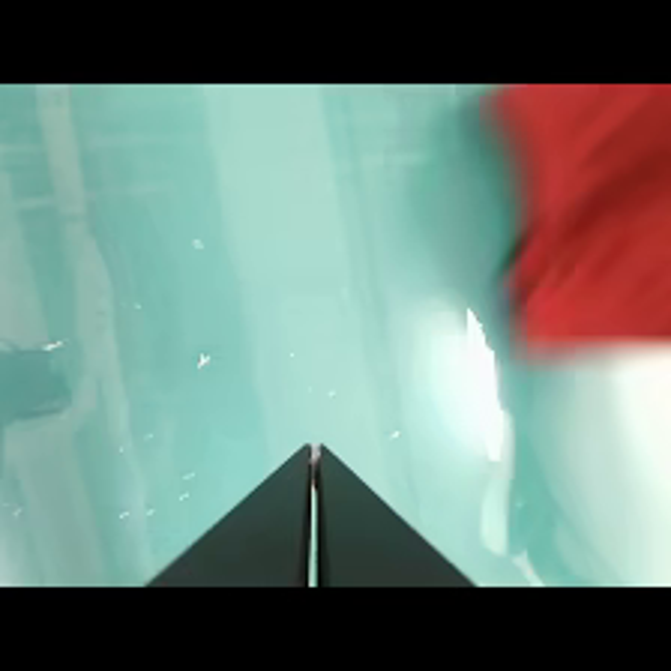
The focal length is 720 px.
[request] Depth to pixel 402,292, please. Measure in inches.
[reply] Roughly 17.0 inches.
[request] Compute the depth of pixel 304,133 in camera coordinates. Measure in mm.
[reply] Roughly 402 millimeters.
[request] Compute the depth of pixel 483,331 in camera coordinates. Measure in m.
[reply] Roughly 0.461 meters.
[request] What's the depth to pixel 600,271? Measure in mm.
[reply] Roughly 471 millimeters.
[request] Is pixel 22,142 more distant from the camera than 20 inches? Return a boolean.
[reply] False
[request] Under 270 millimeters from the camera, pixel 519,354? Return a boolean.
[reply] False
